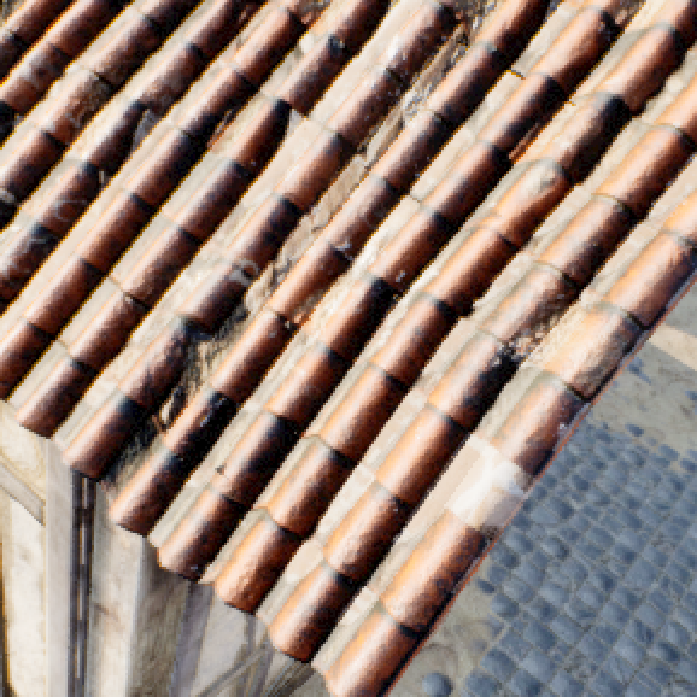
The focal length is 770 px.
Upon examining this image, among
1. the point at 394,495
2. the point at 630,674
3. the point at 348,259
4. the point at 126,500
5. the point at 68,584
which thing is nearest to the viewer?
the point at 394,495

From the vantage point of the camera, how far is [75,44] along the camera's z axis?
8.35ft

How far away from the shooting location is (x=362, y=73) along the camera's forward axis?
89.7 inches

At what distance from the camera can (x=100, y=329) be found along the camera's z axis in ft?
6.99

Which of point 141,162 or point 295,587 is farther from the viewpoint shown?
point 141,162

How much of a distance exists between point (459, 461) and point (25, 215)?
1463 mm

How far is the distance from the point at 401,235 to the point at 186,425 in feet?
2.41

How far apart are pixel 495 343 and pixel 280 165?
0.81 meters

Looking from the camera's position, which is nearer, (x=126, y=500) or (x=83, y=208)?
(x=126, y=500)

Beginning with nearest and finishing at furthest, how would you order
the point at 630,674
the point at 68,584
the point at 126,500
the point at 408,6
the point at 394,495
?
the point at 394,495 → the point at 126,500 → the point at 408,6 → the point at 68,584 → the point at 630,674

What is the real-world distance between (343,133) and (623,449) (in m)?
6.86

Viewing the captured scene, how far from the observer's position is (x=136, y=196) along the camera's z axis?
7.41ft

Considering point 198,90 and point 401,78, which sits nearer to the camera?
point 401,78

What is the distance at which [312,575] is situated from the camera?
177 cm

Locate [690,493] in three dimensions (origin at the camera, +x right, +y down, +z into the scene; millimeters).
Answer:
(3641, 1550, 7783)

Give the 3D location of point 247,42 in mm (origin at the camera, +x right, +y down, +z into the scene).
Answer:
(-273, -835, 2414)

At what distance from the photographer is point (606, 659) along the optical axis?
5658mm

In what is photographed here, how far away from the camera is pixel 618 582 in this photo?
6412 mm

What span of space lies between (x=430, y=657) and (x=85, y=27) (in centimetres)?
441

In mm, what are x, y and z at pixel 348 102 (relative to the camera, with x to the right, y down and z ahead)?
(12, -620, 2188)

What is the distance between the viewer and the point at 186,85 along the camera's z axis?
7.87 ft

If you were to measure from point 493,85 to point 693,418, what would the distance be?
7.99 meters

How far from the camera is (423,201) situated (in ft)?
6.91
